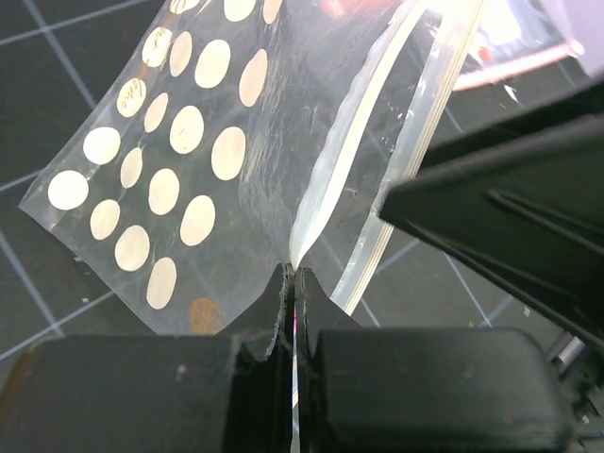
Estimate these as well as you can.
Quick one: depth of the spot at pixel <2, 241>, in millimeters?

265

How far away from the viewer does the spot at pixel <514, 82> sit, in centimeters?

45.0

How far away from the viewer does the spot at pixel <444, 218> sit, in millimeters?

117

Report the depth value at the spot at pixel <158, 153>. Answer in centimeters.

27.1

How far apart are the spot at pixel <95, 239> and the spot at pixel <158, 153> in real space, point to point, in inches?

3.2

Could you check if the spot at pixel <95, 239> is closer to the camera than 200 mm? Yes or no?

no

